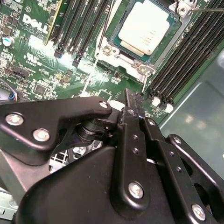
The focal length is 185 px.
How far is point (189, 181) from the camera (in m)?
0.082
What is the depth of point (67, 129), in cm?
9.5
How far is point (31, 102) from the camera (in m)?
0.083
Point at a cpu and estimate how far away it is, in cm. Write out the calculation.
Location: (147, 25)
Edge pixels: (126, 18), (162, 38)
Apparent size = sqrt((162 - 126)^2 + (38 - 18)^2) = 41 px
Actual size ≈ 4.3 cm
Distance from the camera = focal length * actual size / apparent size = 185 * 4.3 / 41 = 19.4 cm
